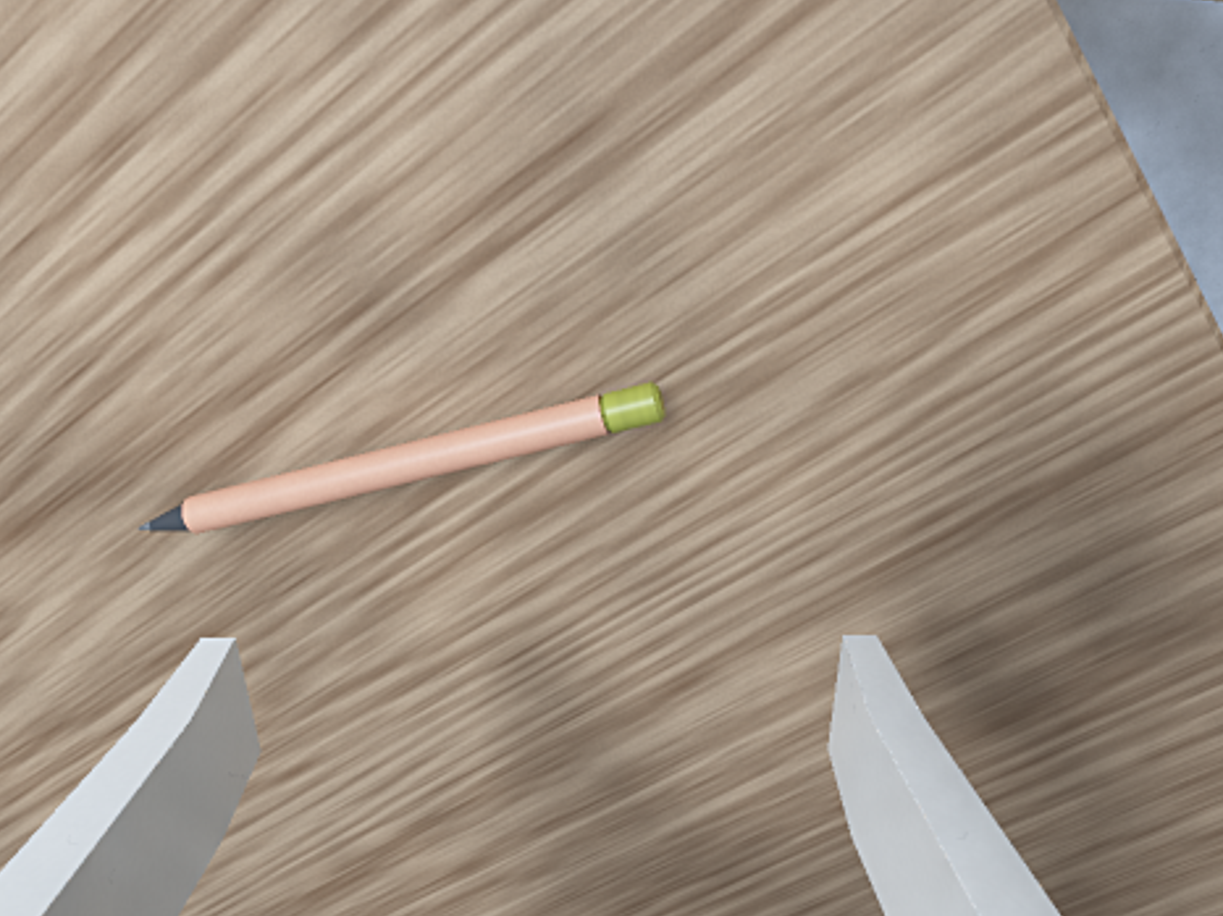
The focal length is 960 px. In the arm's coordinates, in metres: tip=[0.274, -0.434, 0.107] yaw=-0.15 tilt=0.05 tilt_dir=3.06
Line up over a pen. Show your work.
Pen: at (418, 460)
Spot straight below the gripper: (584, 440)
Error right in the picture ≈ -0.034 m
Error up in the picture ≈ -0.001 m
Picture right, in the arm's axes = (cos(yaw), sin(yaw)) = (cos(-0.15), sin(-0.15)) = (0.989, -0.149)
Picture up, in the arm's axes = (-sin(yaw), cos(yaw)) = (0.149, 0.989)
Move = error right · picture right + error up · picture up = -0.034 · (0.989, -0.149) + (-0.001) · (0.149, 0.989) = (-0.034, 0.004) m
New position = tip + move = (0.274, -0.434) + (-0.034, 0.004) = (0.240, -0.430) m
Length of the move = √((-0.034)² + 0.004²) = 0.034 m
Lined up to begin with (within 0.02 m)? 0.034 ≥ 0.02, so no
